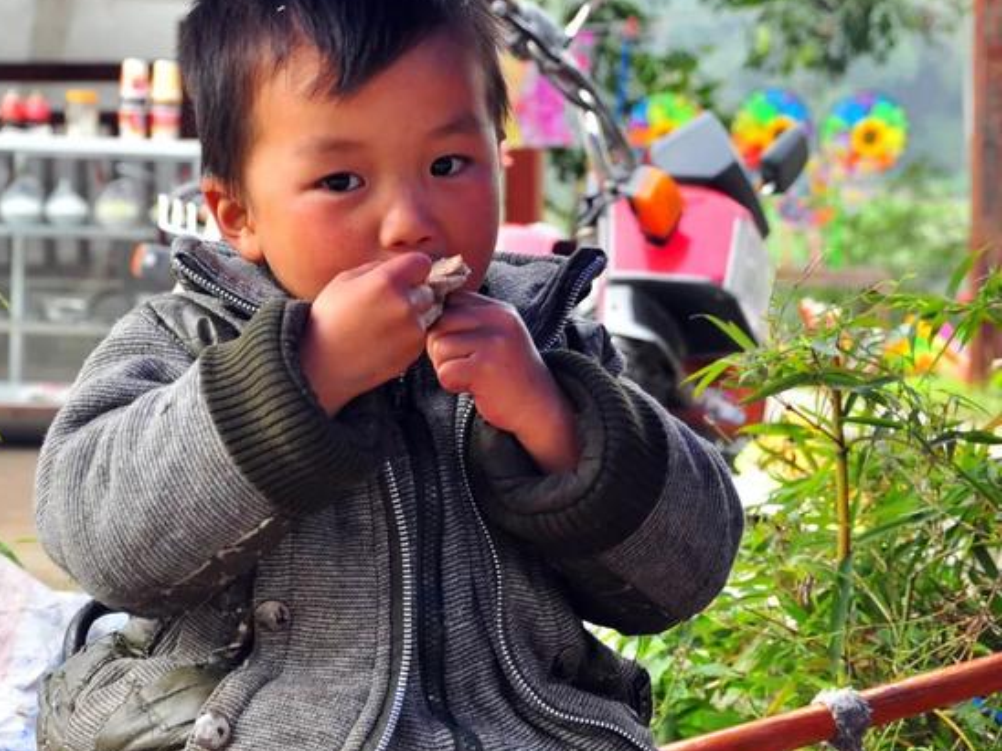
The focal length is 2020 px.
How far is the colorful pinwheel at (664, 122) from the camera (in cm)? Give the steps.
Edges: (630, 137), (695, 101)
Actual span: about 32.0 cm
Span in pixels = sqrt((695 - 630)^2 + (137 - 101)^2) = 74 px
Depth = focal length * actual span / span in pixels = 2020 * 32.0 / 74 = 873.5 cm
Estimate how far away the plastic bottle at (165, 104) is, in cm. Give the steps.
Edges: (165, 60), (165, 140)
Actual span: about 26.4 cm
Span in pixels = 140 - 60 = 80 px
Depth = focal length * actual span / span in pixels = 2020 * 26.4 / 80 = 666.6 cm
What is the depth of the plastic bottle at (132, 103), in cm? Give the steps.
Edges: (135, 58), (133, 140)
Actual span: about 26.9 cm
Span in pixels = sqrt((135 - 133)^2 + (140 - 58)^2) = 82 px
Depth = focal length * actual span / span in pixels = 2020 * 26.9 / 82 = 662.7 cm
